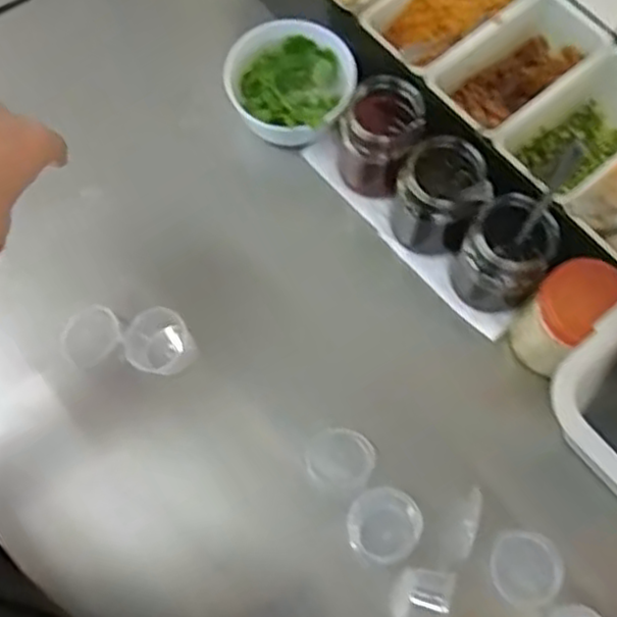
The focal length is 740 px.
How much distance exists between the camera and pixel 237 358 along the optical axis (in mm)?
775

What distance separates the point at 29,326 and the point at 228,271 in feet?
0.682

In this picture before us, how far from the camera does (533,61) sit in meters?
0.640

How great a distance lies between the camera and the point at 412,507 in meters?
0.530

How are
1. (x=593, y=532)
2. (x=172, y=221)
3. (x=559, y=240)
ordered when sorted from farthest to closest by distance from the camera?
1. (x=172, y=221)
2. (x=593, y=532)
3. (x=559, y=240)

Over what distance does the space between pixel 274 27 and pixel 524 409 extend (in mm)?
410

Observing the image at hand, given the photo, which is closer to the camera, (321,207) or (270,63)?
(270,63)

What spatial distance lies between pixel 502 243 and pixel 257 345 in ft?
0.983

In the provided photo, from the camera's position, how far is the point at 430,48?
61.6 cm

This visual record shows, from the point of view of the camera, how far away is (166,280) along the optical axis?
2.386 ft

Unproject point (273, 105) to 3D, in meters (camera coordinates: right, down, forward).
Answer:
(-0.030, -0.171, 0.628)

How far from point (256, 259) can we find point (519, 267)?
0.287m

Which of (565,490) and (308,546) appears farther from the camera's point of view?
(308,546)

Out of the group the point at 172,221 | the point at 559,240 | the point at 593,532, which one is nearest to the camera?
the point at 559,240

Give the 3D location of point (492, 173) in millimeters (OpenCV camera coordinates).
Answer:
(138, -101, 562)

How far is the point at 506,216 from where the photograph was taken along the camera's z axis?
1.850ft

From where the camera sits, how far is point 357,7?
598 mm

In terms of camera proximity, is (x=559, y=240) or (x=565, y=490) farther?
(x=565, y=490)

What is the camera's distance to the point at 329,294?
29.69 inches

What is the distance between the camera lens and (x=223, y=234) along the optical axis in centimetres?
71.7

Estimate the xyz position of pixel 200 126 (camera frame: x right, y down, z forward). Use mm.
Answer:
(-100, -167, 684)

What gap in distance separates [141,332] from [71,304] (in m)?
0.069

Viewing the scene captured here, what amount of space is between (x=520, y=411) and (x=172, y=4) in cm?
50.6
